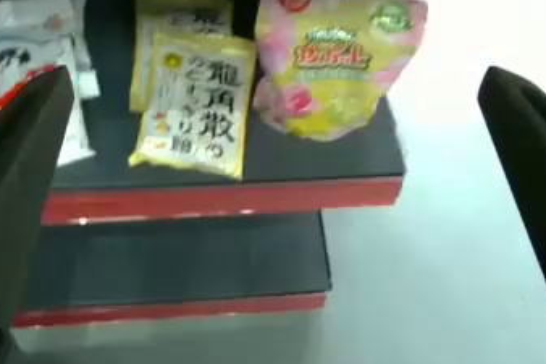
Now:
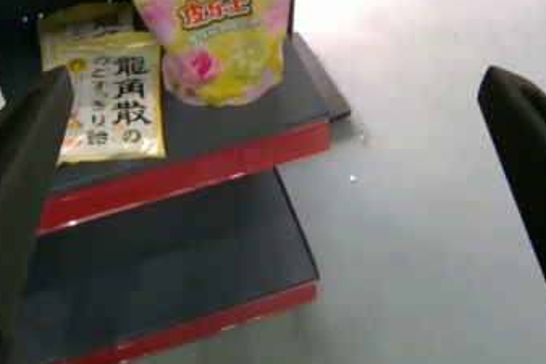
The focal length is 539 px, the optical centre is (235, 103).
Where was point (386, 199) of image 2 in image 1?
[406, 224]
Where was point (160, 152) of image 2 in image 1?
[237, 174]
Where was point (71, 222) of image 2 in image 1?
[138, 218]
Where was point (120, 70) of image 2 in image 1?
[213, 76]
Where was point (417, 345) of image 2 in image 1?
out of view
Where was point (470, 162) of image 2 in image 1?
[495, 207]
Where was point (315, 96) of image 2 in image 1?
[396, 154]
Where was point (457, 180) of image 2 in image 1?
[478, 222]
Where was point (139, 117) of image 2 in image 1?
[225, 132]
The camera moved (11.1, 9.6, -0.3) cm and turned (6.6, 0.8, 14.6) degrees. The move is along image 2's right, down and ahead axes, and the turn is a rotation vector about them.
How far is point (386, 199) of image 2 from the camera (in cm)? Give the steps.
In image 1: (406, 224)
Lens distortion: small
With the camera's turn undone = (406, 224) rotated by (-6.6, -0.8, -14.6) degrees = (436, 242)
Parallax in x = 436 - 386 = 50 px
Pixels from centre = 436 - 235 = 201 px
Depth = (focal length × move right - pixels from centre × move ahead) / parallax = (539 × 11.1 - 201 × (-0.3)) / 50 = (5982.9 - (-60.3)) / 50 = 6043.2 / 50 = 120.9 cm
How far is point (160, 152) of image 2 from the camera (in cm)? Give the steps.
In image 1: (237, 174)
Lens distortion: small
With the camera's turn undone = (237, 174) rotated by (-6.6, -0.8, -14.6) degrees = (256, 236)
Parallax in x = 256 - 160 = 96 px
Pixels from centre = 256 - 235 = 21 px
Depth = (focal length × move right - pixels from centre × move ahead) / parallax = (539 × 11.1 - 21 × (-0.3)) / 96 = (5982.9 - (-6.3)) / 96 = 5989.2 / 96 = 62.4 cm
